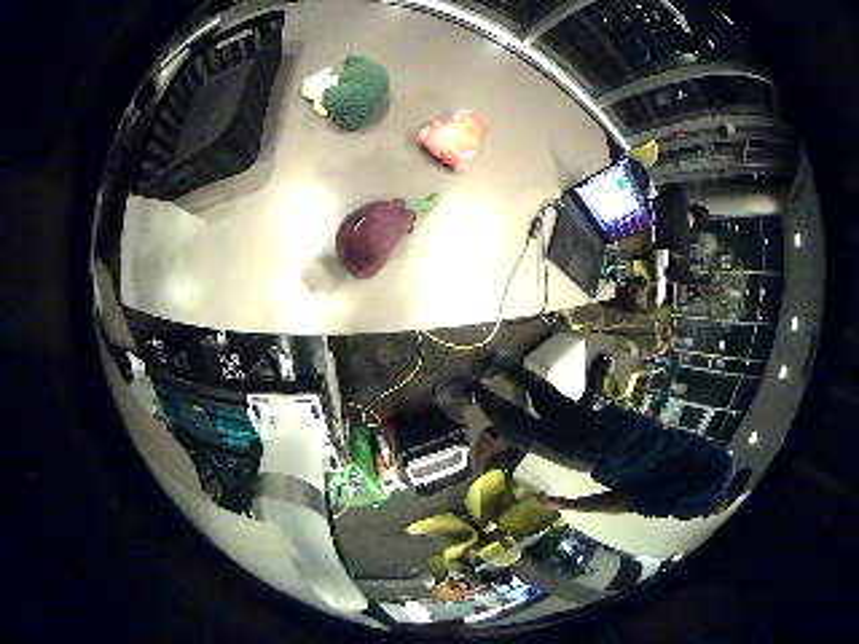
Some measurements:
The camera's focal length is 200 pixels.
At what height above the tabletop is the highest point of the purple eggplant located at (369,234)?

Approx. 8.4 cm.

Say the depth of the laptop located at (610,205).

Approx. 56.9 cm.

